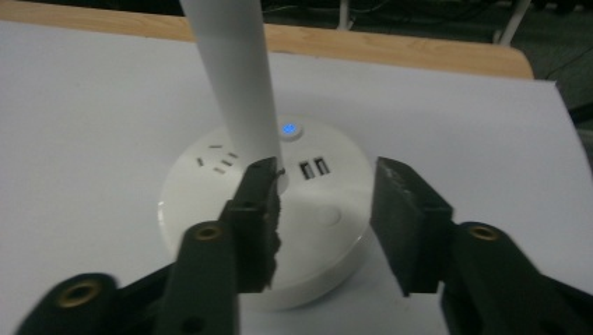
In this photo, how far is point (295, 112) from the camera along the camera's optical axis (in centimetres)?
24.1

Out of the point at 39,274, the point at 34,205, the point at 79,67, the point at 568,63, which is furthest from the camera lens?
the point at 568,63

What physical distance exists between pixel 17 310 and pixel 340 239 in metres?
0.169

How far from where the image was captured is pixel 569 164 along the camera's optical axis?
0.193m

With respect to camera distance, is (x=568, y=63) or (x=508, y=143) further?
(x=568, y=63)

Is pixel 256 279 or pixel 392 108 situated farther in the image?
pixel 392 108

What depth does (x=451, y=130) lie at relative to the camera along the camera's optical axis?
218 millimetres

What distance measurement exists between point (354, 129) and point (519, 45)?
1485 millimetres

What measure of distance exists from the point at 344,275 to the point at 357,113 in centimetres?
13.7

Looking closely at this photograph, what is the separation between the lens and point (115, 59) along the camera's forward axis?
12.28 inches

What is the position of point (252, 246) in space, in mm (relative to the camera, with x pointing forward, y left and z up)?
(74, 10, -19)

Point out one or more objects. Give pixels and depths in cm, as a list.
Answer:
- blue light (290,129): 18.2 cm

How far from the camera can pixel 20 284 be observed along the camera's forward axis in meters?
0.165

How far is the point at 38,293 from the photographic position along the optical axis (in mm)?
161

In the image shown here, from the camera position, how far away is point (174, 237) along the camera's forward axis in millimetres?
143

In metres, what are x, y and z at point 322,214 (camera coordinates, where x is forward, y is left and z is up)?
(0.147, -0.013, -0.022)

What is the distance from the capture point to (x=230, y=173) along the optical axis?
166 millimetres

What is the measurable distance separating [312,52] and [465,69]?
0.157 m
